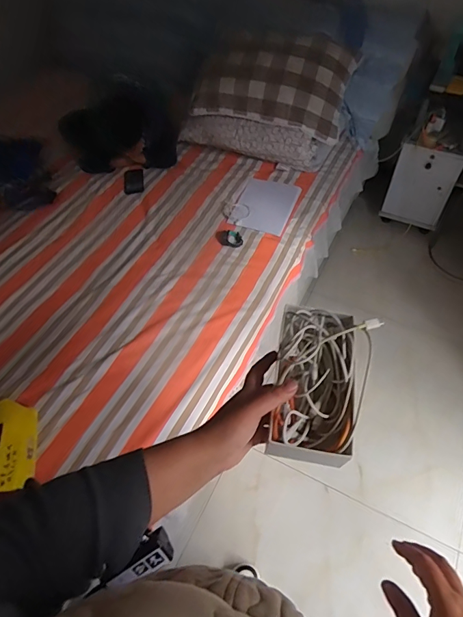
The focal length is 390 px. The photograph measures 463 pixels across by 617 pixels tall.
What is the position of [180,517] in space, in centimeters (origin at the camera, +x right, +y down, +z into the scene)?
(-14.7, 59.8, 113.3)

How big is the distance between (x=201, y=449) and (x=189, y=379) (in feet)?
2.24

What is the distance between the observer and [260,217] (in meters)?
1.45

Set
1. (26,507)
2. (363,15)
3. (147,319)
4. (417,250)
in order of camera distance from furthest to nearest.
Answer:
(417,250)
(363,15)
(147,319)
(26,507)

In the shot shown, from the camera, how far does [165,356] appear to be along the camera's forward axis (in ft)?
3.73

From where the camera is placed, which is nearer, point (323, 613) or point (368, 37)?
point (323, 613)

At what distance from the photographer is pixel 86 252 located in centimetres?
137.8

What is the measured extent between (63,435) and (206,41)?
1.68 meters

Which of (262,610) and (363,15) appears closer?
(262,610)

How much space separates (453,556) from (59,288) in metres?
1.50

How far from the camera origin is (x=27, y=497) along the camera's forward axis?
0.36 meters

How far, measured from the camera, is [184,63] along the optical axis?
1.73 metres

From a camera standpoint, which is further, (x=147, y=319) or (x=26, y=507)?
(x=147, y=319)

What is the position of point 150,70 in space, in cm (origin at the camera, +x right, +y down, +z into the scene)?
(-35.6, -104.1, 170.4)

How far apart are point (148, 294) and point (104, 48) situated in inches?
42.59

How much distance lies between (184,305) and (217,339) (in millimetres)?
163

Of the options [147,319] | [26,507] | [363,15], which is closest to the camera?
[26,507]

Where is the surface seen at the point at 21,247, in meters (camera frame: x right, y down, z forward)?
(-0.731, -0.214, 1.371)

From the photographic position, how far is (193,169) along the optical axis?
5.328ft

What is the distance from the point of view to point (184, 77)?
69.24 inches

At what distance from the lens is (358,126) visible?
65.74 inches

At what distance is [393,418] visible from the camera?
1374mm

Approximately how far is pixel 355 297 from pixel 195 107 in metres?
1.05
